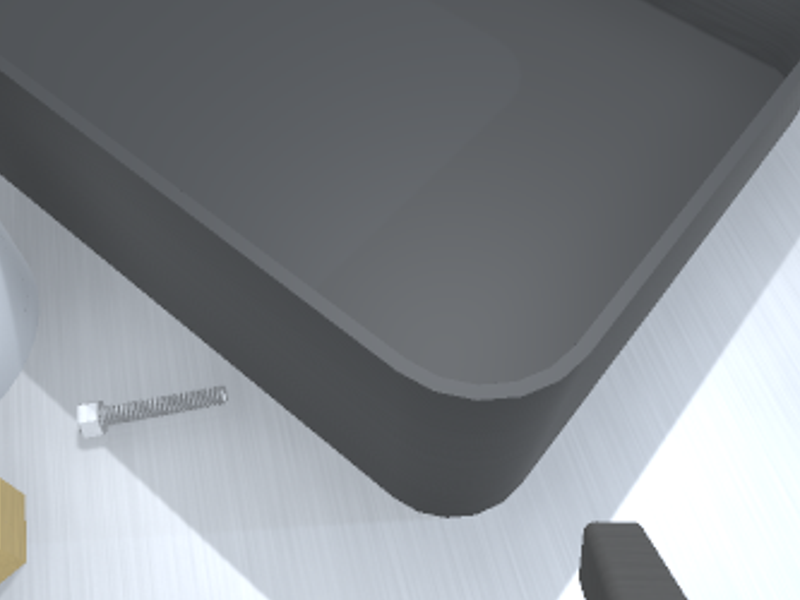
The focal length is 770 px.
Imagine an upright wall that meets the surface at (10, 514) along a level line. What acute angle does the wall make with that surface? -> 1°
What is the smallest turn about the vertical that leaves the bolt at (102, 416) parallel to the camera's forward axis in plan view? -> 77°
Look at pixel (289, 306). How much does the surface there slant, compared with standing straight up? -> 1°
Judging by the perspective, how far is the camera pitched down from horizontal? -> 60°
